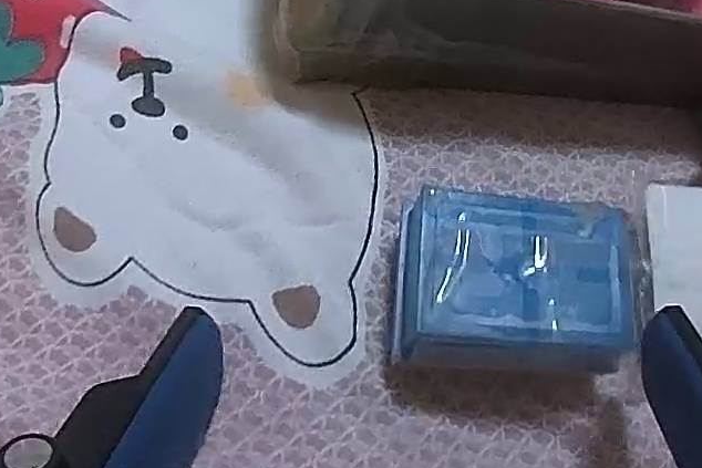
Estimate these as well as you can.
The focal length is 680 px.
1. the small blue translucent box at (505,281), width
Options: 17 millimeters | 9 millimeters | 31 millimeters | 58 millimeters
31 millimeters
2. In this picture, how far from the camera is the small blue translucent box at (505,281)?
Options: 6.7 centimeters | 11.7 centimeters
11.7 centimeters
